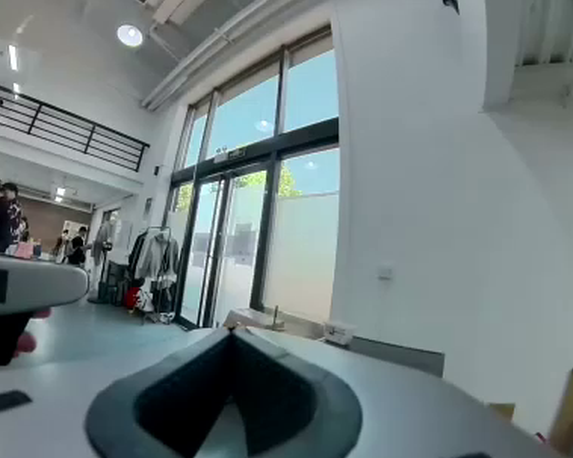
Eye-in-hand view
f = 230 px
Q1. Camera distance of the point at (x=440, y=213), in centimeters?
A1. 144.0

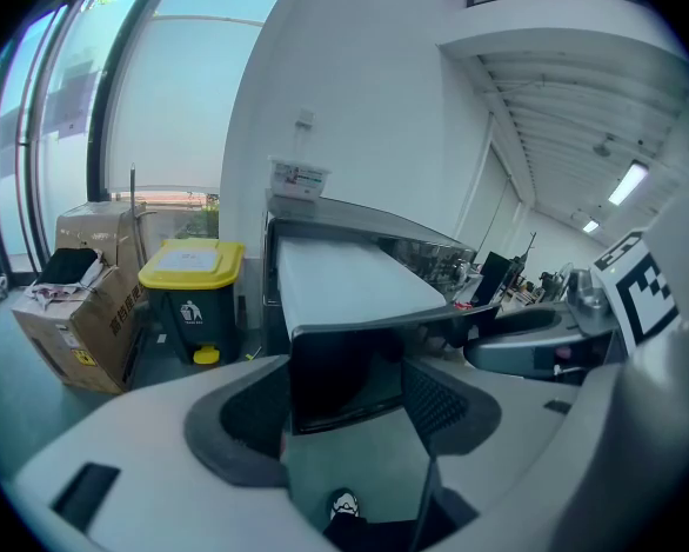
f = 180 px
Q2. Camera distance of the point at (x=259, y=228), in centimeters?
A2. 91.8

